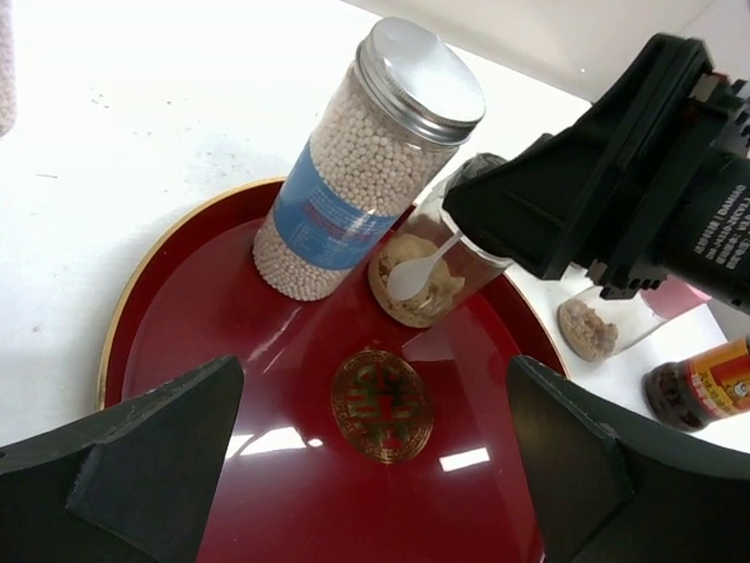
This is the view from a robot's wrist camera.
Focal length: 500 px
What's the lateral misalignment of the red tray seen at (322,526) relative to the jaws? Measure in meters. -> 0.027 to the left
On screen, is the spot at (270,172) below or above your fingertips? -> above
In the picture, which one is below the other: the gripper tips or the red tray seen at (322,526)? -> the red tray seen at (322,526)
